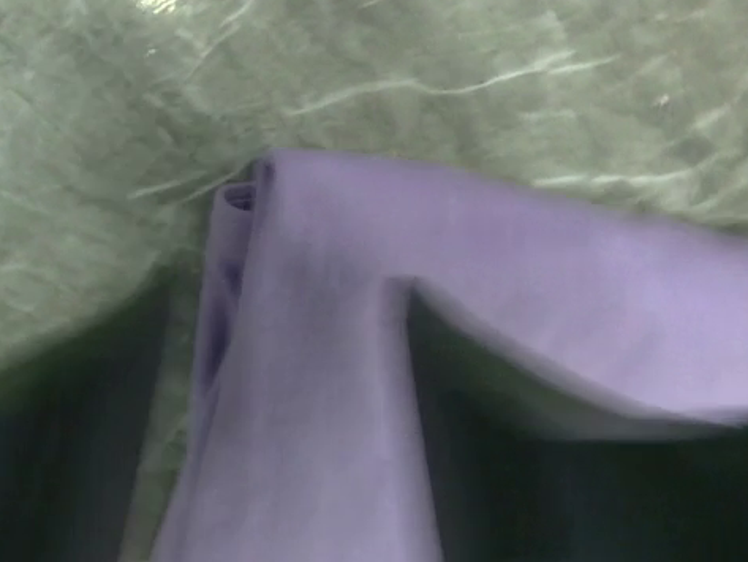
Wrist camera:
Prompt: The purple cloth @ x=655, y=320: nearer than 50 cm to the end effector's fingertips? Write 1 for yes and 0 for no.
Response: 1

